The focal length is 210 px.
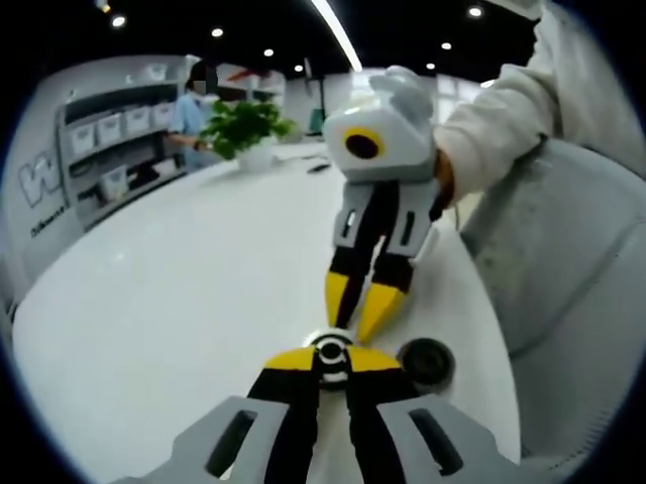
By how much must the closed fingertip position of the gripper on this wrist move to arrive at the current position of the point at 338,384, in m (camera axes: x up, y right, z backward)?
(-0.031, 0.004, -0.004)

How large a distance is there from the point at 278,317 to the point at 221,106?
818mm

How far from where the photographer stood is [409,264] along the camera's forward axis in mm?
137

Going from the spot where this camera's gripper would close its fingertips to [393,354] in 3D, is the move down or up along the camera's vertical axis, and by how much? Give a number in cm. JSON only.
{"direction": "down", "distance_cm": 2.0}

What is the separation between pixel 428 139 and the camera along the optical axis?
0.122m

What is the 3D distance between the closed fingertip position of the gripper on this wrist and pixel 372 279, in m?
0.054

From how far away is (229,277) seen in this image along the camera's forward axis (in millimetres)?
224

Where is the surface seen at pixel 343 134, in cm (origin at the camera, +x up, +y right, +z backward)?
(7.4, 1.1, -12.7)

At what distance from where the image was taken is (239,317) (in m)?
0.174

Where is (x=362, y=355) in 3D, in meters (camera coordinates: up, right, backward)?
(-0.053, 0.017, -0.095)

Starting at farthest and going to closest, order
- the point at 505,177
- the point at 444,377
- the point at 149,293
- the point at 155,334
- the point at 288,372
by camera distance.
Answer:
the point at 505,177 → the point at 149,293 → the point at 155,334 → the point at 444,377 → the point at 288,372

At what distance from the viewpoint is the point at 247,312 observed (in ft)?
0.592

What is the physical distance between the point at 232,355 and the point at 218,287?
9.0 cm

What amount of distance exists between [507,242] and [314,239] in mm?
261

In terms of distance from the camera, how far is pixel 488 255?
0.233 meters

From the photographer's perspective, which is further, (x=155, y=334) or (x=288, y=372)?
(x=155, y=334)

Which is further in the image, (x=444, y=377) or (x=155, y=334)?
(x=155, y=334)

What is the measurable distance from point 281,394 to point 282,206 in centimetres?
37.3

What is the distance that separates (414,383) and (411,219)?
11.0cm

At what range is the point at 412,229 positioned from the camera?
0.457ft

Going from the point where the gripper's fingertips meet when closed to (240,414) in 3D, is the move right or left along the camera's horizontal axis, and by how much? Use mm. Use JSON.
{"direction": "left", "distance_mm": 30}

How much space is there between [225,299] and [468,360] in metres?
0.225

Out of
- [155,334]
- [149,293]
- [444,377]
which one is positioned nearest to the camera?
[444,377]

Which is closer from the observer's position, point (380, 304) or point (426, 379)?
point (426, 379)

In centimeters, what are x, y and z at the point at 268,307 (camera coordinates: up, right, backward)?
(-5.4, -5.3, -18.6)

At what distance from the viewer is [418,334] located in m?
0.150

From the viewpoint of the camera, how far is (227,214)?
1.285 feet
